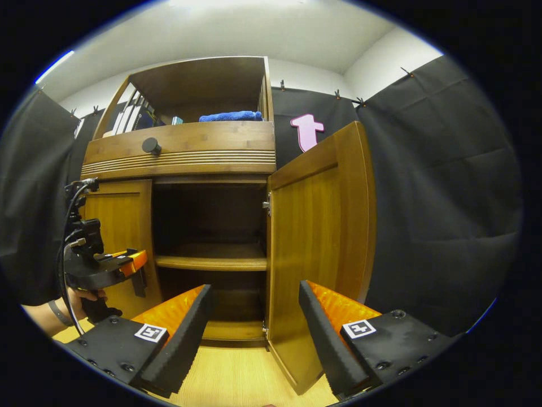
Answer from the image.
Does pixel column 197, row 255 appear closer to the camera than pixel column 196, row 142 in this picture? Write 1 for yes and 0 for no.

0

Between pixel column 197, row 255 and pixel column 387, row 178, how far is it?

approximately 1.041 m

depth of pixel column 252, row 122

approximately 0.374 m

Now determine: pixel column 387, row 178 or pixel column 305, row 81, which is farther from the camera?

pixel column 305, row 81

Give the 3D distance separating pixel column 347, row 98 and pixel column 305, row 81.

approximately 0.346 m

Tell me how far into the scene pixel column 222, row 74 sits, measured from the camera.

approximately 0.533 m

